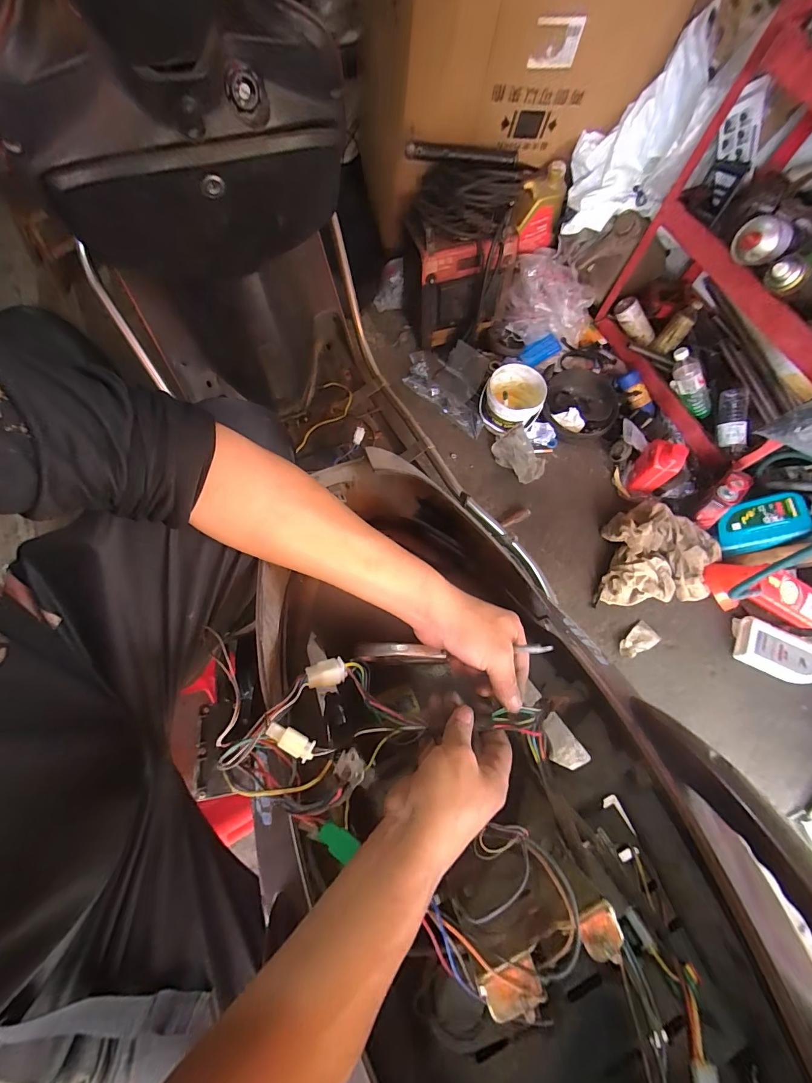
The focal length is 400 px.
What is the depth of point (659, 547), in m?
1.04
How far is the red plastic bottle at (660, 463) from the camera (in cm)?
110.9
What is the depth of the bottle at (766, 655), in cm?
104.3
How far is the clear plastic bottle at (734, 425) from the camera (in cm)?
111.2
